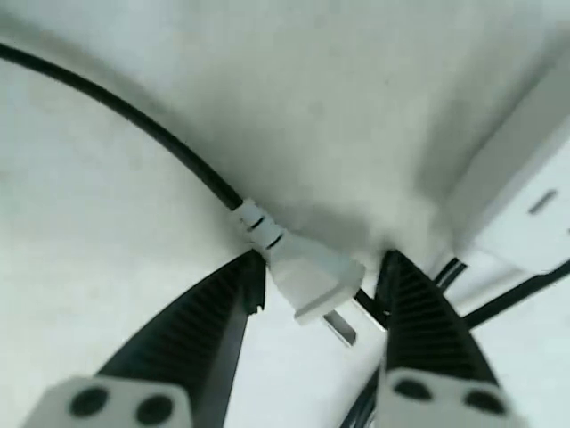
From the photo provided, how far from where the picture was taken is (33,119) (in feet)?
0.321

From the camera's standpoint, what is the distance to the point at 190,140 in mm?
100

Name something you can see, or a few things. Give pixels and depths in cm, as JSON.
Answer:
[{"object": "white block", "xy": [525, 205], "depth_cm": 8.9}, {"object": "white two-prong plug", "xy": [307, 275], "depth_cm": 10.9}]

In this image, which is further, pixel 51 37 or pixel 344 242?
pixel 344 242

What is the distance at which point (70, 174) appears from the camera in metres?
0.104

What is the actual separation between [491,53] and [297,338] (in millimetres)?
96

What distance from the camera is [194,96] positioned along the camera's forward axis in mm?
95

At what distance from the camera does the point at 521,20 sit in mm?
87

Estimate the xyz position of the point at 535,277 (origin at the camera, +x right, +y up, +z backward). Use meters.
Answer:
(0.070, -0.018, -0.117)

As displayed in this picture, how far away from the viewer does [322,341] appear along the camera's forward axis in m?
0.130

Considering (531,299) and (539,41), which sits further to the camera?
(531,299)

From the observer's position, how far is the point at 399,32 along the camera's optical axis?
8.8 cm

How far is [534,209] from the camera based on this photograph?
0.292 ft

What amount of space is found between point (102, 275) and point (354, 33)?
9.5 cm

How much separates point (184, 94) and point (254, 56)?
0.019 m

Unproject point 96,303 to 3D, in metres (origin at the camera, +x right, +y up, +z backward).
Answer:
(-0.060, -0.027, -0.123)

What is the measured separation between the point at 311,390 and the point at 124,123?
4.12 inches
